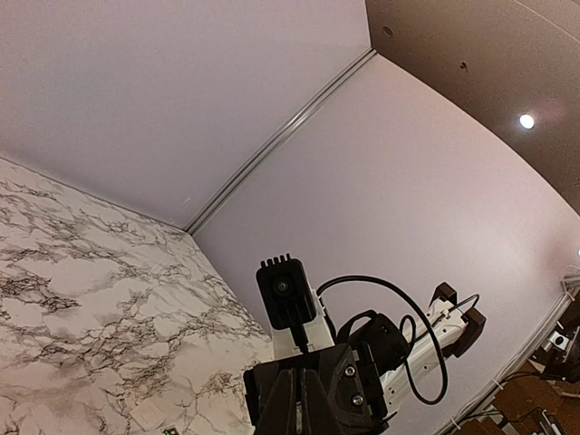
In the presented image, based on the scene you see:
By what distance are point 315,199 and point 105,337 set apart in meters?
0.715

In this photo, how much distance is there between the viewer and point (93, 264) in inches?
17.44

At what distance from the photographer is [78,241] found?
0.448 m

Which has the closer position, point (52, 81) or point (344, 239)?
point (52, 81)

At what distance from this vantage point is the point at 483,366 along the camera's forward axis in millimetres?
686

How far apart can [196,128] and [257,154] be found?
292 mm

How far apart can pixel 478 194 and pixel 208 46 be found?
2.738ft

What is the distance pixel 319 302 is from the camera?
0.241 m

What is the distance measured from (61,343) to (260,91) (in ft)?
2.566

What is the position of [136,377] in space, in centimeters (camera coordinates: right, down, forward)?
(-21.3, 20.5, 33.6)

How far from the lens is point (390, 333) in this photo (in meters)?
0.283

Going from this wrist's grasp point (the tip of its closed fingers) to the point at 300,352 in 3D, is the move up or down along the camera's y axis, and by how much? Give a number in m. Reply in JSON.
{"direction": "down", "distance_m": 0.048}

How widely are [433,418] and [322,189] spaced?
768 millimetres

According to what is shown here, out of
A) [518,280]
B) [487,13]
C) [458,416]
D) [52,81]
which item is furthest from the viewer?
[487,13]

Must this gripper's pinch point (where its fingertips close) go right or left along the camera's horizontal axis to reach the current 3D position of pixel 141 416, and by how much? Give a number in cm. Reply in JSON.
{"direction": "left", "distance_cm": 18.8}

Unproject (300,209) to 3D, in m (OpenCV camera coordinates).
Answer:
(0.014, -0.044, 0.946)

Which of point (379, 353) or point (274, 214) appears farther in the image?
point (274, 214)

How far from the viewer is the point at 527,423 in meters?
0.572

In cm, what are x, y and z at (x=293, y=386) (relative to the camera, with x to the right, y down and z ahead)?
(-0.1, 4.6, 7.9)

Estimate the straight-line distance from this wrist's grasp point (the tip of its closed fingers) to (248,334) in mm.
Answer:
689

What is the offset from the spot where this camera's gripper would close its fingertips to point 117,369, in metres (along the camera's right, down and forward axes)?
(-0.232, 0.135, 0.227)

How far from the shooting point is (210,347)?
21.59 inches

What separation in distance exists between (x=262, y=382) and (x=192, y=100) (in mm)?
685

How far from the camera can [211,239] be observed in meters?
1.008

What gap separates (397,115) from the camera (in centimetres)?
93.4

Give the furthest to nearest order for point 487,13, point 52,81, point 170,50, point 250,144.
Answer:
point 487,13
point 250,144
point 170,50
point 52,81

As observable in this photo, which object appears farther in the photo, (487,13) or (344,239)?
(487,13)
